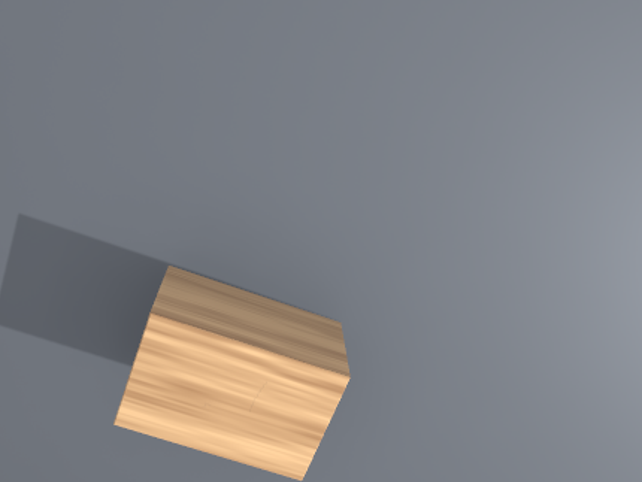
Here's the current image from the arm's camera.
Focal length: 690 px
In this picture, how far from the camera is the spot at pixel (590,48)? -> approximately 20.1 cm
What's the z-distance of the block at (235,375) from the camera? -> approximately 19.3 cm
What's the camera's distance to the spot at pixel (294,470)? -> approximately 20.5 cm
